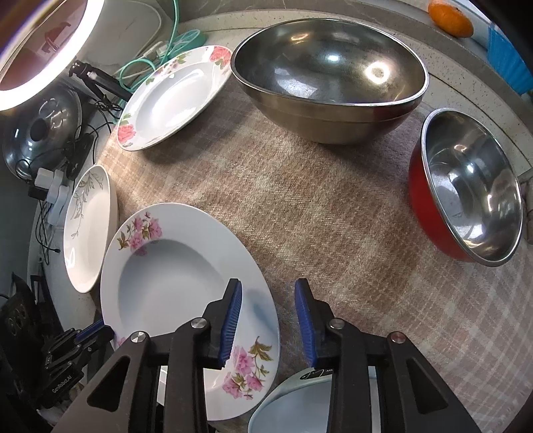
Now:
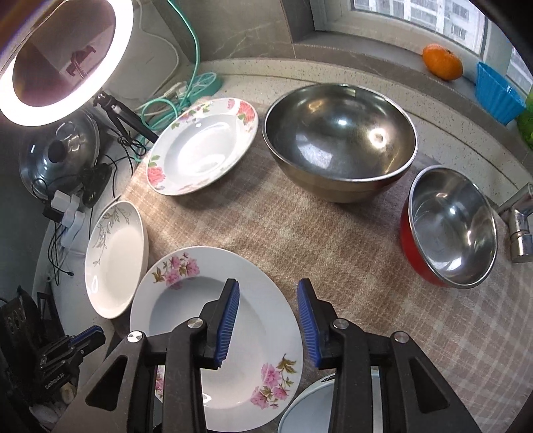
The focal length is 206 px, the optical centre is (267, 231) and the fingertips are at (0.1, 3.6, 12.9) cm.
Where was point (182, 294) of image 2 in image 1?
[148, 261]
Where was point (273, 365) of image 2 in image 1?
[245, 349]
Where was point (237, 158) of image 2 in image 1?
[208, 100]
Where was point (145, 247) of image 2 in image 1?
[112, 210]
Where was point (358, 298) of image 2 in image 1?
[354, 268]
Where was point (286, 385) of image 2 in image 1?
[260, 375]
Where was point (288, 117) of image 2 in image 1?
[267, 52]
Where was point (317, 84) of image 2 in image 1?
[302, 20]
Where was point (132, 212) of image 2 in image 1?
[104, 175]
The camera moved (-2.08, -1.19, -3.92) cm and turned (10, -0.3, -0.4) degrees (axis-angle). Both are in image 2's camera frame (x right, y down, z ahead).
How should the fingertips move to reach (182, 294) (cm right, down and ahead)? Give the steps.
In image 1: (148, 261)
Lens distortion: too large to triangulate
Estimated depth: about 20.3 cm
Right of the camera: about -9.2 cm
Down from the camera: about 6.8 cm
Offset = (right, down, depth) - fingertips = (-9.2, 6.8, 20.3) - (0.1, 3.6, 12.9) = (-9.3, 3.2, 7.4) cm
Between the fingers? no
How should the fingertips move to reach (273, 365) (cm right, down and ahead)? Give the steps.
In image 1: (245, 349)
Lens distortion: too large to triangulate
Estimated depth: about 15.1 cm
Right of the camera: about 0.5 cm
Down from the camera: about 11.6 cm
Offset = (right, down, depth) - fingertips = (0.5, 11.6, 15.1) - (0.1, 3.6, 12.9) = (0.4, 8.0, 2.2) cm
Between the fingers? no
